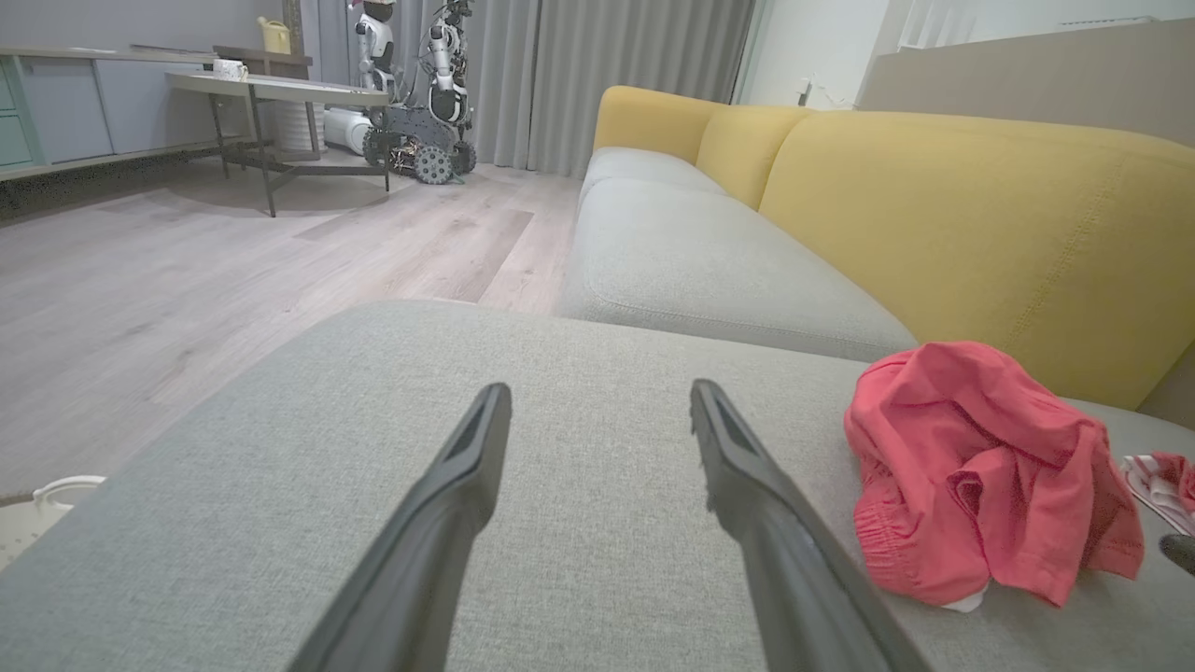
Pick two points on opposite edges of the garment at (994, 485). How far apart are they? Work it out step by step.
Real size ≈ 13.1 cm
Edge pixels: (980, 343), (1004, 585)
Size in the image = √((1004 − 980)² + (585 − 343)²) = 243 px
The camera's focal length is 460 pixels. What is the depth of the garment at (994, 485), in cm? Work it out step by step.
Depth = focal length × real size / size in the image = 460 × 13.1 / 243 = 24.8 cm
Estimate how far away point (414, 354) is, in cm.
37.8
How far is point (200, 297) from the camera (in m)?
1.111
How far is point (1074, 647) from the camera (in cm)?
22.1
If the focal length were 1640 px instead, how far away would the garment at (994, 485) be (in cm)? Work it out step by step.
Depth = focal length × real size / size in the image = 1640 × 13.1 / 243 = 88.4 cm
